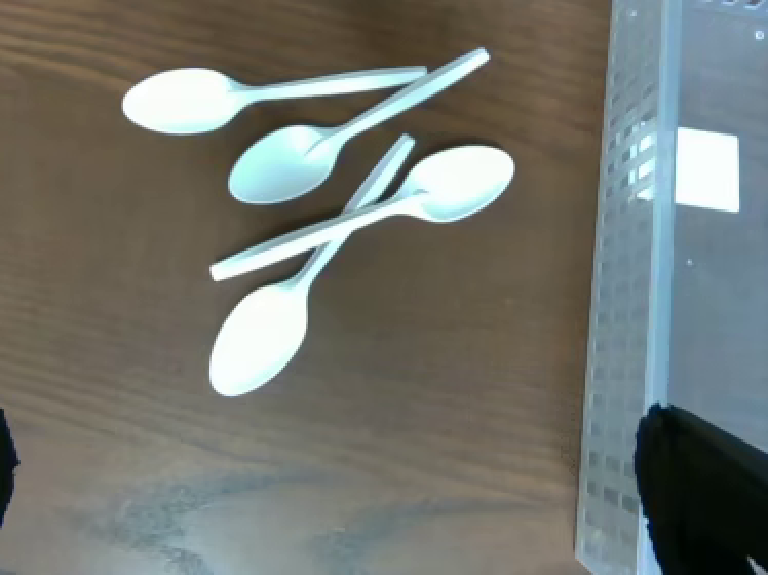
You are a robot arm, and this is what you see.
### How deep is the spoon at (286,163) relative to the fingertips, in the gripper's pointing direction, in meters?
0.258

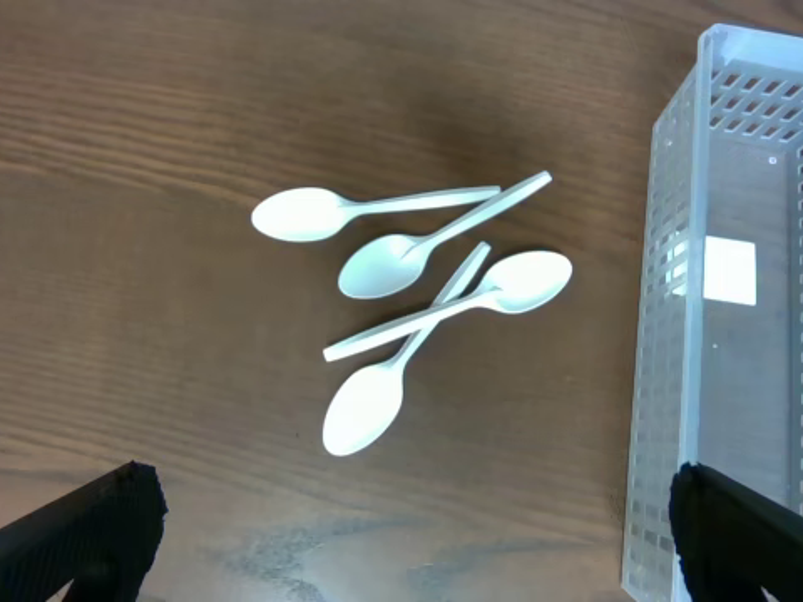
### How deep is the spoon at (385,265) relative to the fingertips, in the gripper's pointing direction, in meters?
0.257

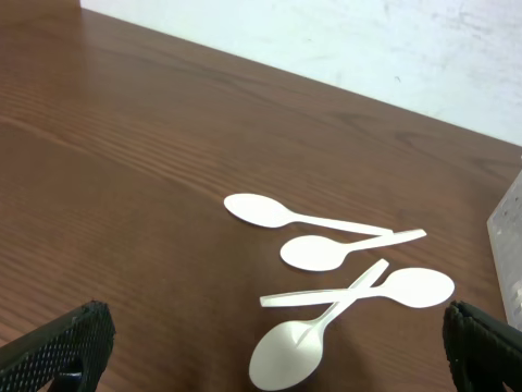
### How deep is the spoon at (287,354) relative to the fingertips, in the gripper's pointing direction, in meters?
0.093

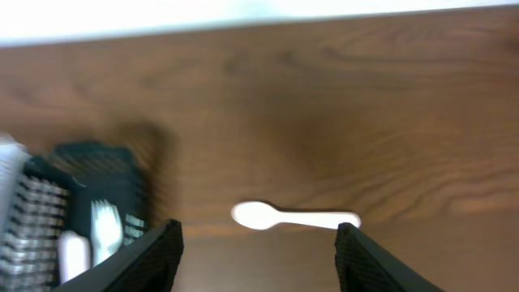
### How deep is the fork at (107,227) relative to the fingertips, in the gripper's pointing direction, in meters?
0.175

